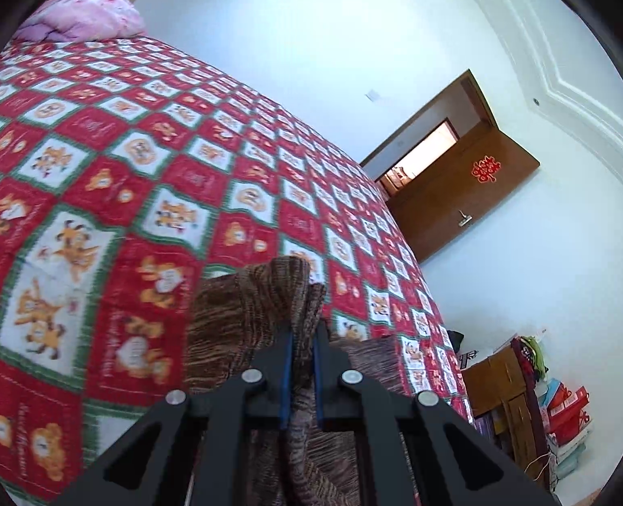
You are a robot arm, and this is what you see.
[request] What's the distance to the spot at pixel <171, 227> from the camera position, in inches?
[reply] ~9.6 inches
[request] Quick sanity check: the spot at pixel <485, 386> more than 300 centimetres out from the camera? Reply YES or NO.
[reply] NO
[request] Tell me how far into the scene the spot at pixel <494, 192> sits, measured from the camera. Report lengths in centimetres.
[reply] ~188.3 centimetres
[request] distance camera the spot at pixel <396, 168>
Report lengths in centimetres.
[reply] ~431.4 centimetres
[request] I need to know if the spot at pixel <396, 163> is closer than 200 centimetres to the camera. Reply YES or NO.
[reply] NO
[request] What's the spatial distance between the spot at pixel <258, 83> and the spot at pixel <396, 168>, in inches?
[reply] ~134.1 inches
